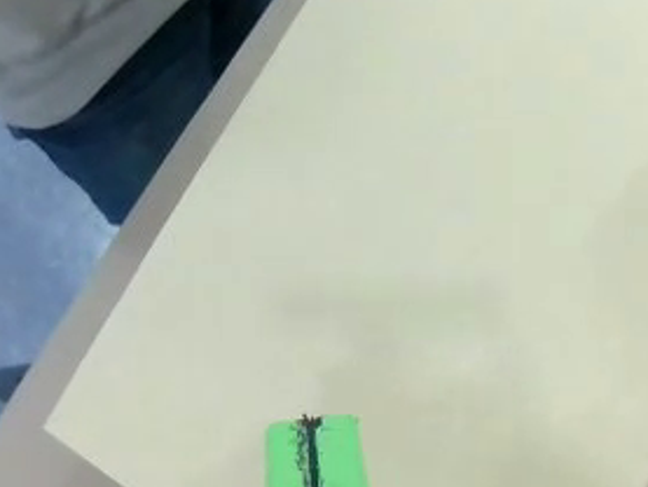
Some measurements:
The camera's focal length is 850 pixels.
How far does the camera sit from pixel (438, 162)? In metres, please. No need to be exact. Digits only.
0.33

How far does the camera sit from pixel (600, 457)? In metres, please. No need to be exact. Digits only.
0.30

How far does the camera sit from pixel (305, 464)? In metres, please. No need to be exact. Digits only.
0.14

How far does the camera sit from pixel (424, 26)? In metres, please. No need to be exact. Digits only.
0.34

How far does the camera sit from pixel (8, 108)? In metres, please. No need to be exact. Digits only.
0.62

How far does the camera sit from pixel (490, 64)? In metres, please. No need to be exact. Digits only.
0.34

